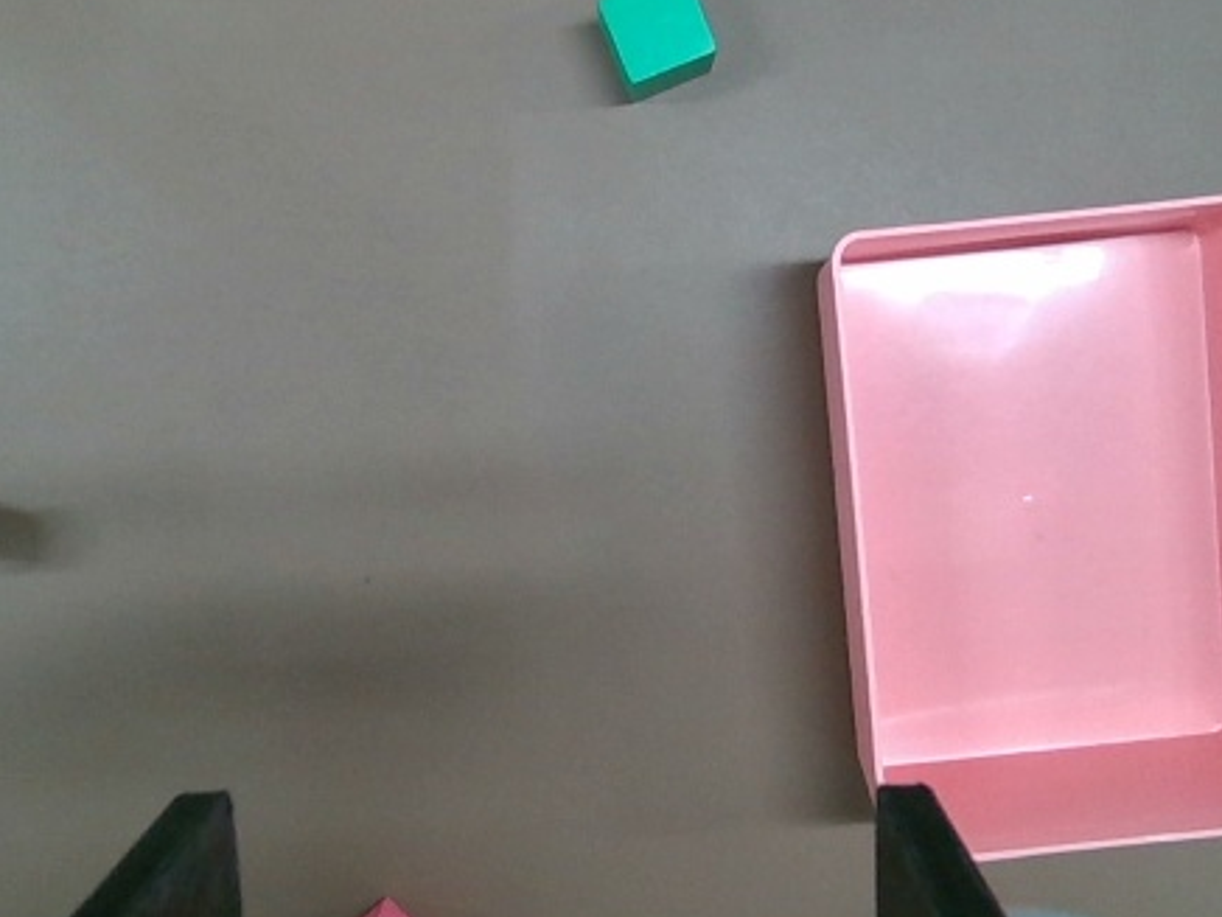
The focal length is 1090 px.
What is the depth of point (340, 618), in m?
0.646
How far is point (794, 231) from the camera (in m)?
0.623
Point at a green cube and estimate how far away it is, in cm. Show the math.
Position in the image: (657, 23)
Endpoints: (613, 50), (701, 14)
Apparent size = √((701 - 613)² + (50 - 14)²) = 95 px
Actual size ≈ 4.9 cm
Distance = focal length · actual size / apparent size = 1090 · 4.9 / 95 = 56.2 cm
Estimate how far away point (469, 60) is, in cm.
61.7
